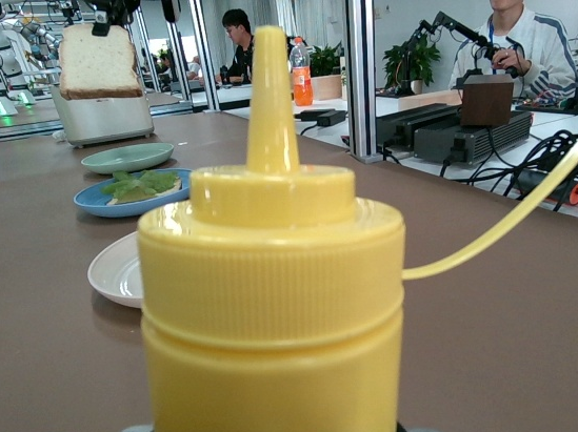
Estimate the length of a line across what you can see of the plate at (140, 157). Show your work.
Physical size: about 18.3 cm
Edges: (85, 166), (173, 150)
Apparent size = sqrt((173 - 85)^2 + (166 - 150)^2) = 89 px
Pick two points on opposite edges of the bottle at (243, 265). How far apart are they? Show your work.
Physical size: about 4.8 cm
Edges: (141, 265), (401, 265)
Apparent size = 401 - 141 = 260 px
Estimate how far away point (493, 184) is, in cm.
61.9
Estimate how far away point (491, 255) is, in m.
0.408
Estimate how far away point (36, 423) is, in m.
0.260
